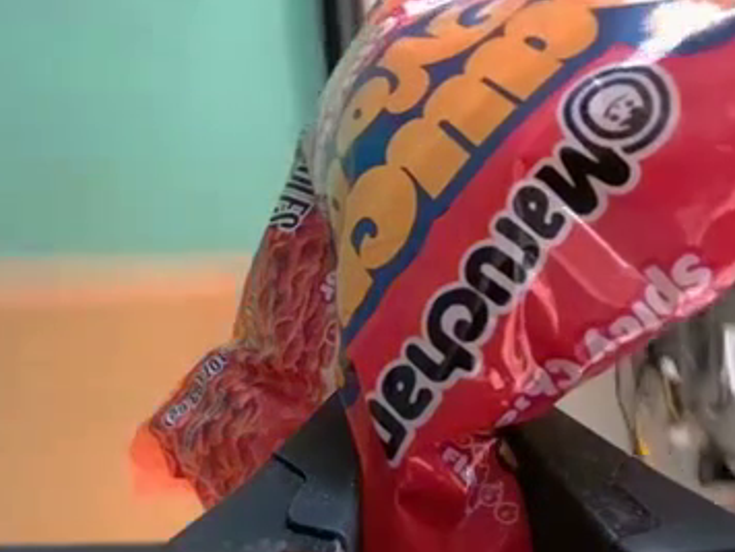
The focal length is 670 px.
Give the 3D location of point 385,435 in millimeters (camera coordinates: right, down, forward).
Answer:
(2, 17, 73)

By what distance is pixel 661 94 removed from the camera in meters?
0.068

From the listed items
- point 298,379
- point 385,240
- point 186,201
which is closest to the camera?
point 385,240

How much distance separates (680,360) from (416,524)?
326.9 centimetres

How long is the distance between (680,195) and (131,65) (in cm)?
25.4

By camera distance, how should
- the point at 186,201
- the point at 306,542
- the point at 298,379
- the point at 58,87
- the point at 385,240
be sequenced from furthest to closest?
the point at 186,201 > the point at 58,87 > the point at 298,379 > the point at 385,240 > the point at 306,542

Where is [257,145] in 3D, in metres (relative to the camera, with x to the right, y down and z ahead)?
(-0.051, -0.061, 0.318)

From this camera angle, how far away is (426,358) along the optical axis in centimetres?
7.2

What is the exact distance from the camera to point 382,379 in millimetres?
74

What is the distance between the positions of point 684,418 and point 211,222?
126.57 inches

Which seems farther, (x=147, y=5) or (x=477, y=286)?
(x=147, y=5)

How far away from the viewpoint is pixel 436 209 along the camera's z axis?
0.246 ft

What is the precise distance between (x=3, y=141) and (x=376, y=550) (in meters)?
0.227

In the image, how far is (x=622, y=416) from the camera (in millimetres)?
2595

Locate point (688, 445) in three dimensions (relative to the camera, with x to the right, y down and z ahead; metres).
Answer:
(1.517, 0.800, 3.096)

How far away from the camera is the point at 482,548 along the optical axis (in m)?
0.072

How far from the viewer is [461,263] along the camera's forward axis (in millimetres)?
72

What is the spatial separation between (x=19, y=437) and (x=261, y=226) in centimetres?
13.5

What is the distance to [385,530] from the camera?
0.072 metres

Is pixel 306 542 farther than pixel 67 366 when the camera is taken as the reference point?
No

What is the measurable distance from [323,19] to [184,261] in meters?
0.144

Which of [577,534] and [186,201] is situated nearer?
[577,534]

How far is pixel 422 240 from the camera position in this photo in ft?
0.247
